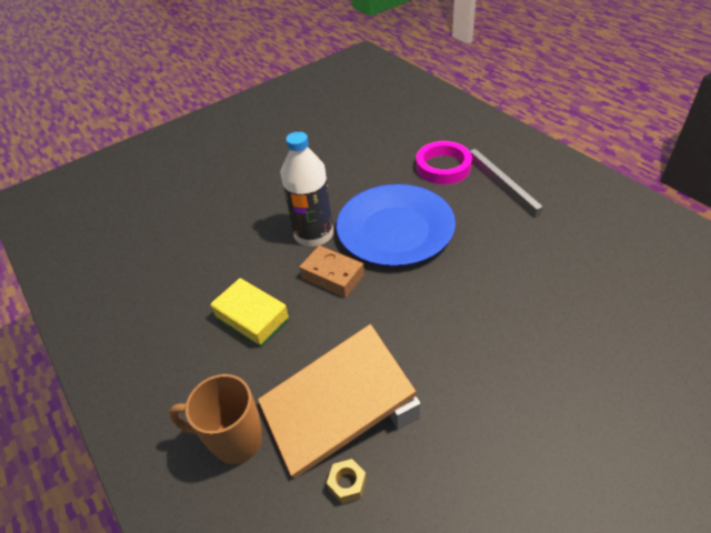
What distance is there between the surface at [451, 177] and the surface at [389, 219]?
~15 cm
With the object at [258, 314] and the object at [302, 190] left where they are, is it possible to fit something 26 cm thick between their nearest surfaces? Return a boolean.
false
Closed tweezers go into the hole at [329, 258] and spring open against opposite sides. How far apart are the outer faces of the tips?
~2 cm
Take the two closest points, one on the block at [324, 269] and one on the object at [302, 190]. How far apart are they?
~3 cm
